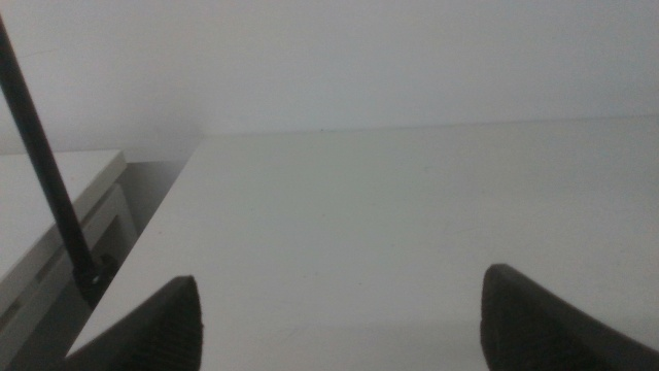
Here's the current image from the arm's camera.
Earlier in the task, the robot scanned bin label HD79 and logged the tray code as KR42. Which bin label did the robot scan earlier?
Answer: HD79
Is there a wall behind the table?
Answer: Yes, there is.
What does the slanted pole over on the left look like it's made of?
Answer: It looks like metal or hard plastic, though it's hard to be certain.
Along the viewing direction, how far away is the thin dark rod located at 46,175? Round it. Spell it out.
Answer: Seventeen inches
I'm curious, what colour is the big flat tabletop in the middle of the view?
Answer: White or pale grey
